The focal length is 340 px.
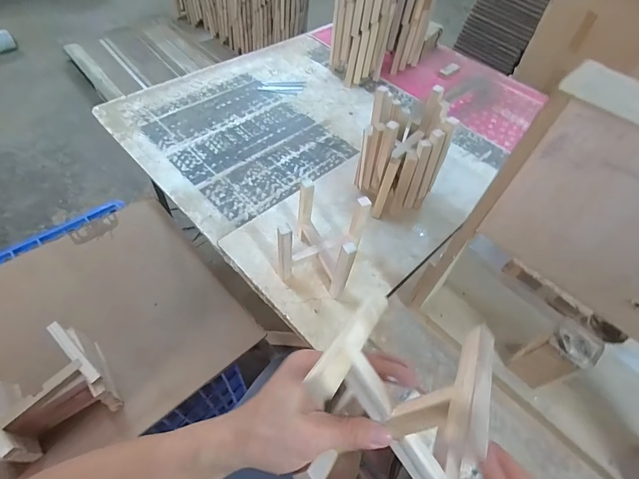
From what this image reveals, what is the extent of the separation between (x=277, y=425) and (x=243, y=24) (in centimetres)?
216.0

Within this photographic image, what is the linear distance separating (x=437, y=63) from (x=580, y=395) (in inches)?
40.95

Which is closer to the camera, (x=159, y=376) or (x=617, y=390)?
(x=617, y=390)

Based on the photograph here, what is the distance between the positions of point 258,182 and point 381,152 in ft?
1.00

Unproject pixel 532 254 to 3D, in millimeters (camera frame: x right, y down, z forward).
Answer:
(238, 16, 385)

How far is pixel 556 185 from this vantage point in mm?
328

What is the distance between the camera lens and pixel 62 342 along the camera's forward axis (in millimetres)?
630

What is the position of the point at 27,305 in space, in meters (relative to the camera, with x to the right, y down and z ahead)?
(-0.710, 0.161, 0.837)

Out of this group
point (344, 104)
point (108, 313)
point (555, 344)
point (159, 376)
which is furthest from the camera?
point (344, 104)

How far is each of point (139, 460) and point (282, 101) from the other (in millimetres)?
891

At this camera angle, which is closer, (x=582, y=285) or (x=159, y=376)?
(x=582, y=285)

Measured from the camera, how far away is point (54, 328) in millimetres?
645

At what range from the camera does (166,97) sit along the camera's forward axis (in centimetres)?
92.8

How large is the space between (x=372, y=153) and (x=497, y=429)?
49.1cm

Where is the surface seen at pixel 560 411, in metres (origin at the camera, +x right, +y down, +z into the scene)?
(0.366, 0.262, 0.524)

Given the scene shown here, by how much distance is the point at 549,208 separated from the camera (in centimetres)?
34.5

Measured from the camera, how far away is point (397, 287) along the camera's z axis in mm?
645

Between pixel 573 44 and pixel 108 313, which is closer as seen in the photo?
pixel 108 313

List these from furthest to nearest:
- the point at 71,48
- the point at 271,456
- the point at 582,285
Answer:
the point at 71,48 > the point at 582,285 > the point at 271,456

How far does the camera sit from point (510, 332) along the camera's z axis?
589 mm

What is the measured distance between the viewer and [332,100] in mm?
997

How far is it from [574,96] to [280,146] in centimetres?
67.1

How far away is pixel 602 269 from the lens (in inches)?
13.49
